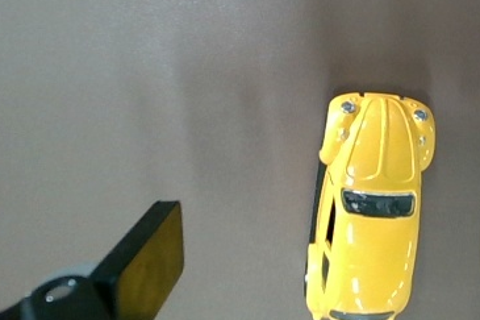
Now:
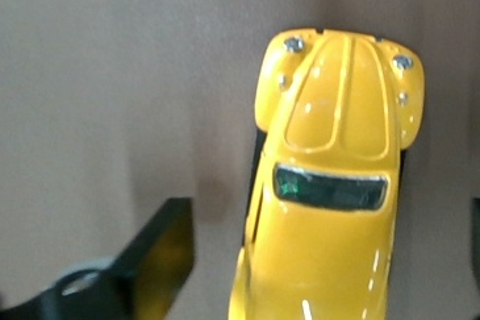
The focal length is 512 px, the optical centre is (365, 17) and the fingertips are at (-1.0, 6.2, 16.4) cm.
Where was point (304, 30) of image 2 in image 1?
[351, 94]
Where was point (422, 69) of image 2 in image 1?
[433, 118]
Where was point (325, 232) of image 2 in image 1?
[377, 232]
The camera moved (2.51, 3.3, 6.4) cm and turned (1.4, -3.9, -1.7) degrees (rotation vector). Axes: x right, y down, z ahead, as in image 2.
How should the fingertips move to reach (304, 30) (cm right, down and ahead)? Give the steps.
Match in image 1: (351, 94)
Lens distortion: small
Corrected for the turn = (351, 94) rotated by (-1.4, 3.9, 1.7) degrees = (383, 107)
Parallax in x = 383 - 304 = 79 px
Pixels from centre = 383 - 365 = 18 px
Depth = (focal length × move right - pixels from centre × move ahead) / parallax = (512 × 2.51 - 18 × 6.4) / 79 = (1285.12 - 115.2) / 79 = 1169.92 / 79 = 14.8 cm
Right of the camera = (x - centre x) × depth / focal length = (304 - 365) × 14.8 / 512 = -1.8 cm
Down from the camera = (y - centre y) × depth / focal length = (30 - 17) × 14.8 / 512 = 0.4 cm
From the fingertips = (right, down, depth) - fingertips = (-1.8, 0.4, 14.8) - (-1.0, 6.2, 16.4) = (-0.8, -5.8, -1.6) cm
Would the fingertips close on that exact spot? no
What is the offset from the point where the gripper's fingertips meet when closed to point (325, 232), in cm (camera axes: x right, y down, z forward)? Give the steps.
Match in image 1: (377, 232)
Lens distortion: small
Corrected for the turn = (377, 232) rotated by (-1.4, 3.9, 1.7) degrees = (406, 248)
Parallax in x = 406 - 325 = 81 px
Pixels from centre = 406 - 365 = 41 px
Depth = (focal length × move right - pixels from centre × move ahead) / parallax = (512 × 2.51 - 41 × 6.4) / 81 = (1285.12 - 262.4) / 81 = 1022.72 / 81 = 12.6 cm
Right of the camera = (x - centre x) × depth / focal length = (325 - 365) × 12.6 / 512 = -1.0 cm
Down from the camera = (y - centre y) × depth / focal length = (232 - 17) × 12.6 / 512 = 5.3 cm
From the fingertips = (right, down, depth) - fingertips = (-1.0, 5.3, 12.6) - (-1.0, 6.2, 16.4) = (0.0, -0.9, -3.8) cm
Would the fingertips close on that exact spot? maybe
